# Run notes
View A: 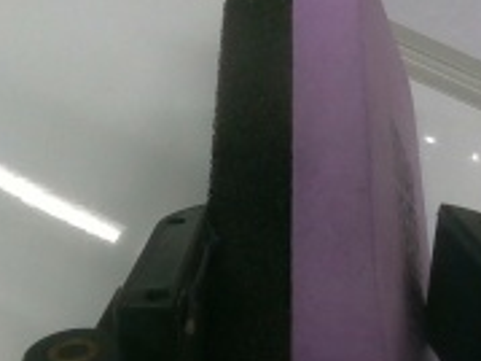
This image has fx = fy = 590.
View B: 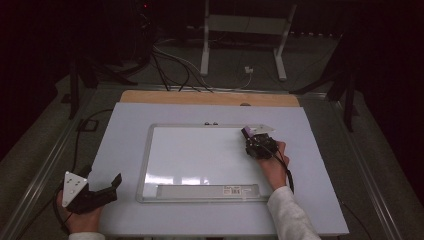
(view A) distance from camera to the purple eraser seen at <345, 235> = 0.080 metres.
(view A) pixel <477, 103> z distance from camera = 0.170 metres.
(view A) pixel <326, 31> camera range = 0.099 metres.
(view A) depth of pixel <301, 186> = 0.086 metres.
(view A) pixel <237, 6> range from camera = 0.111 metres.
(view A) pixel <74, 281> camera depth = 0.127 metres.
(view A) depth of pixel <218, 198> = 0.090 metres.
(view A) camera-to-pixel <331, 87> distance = 0.093 metres.
